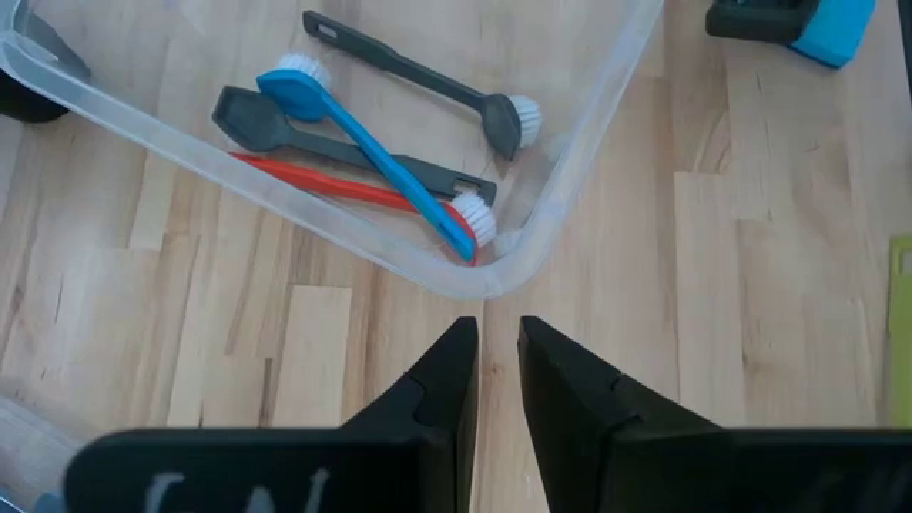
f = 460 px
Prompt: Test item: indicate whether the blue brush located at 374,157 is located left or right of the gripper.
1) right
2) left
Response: 2

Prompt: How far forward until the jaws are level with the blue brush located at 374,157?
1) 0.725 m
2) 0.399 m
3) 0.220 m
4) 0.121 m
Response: 3

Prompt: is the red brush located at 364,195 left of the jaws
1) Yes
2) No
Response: 1

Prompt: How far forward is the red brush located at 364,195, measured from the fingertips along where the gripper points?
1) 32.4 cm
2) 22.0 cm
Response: 2

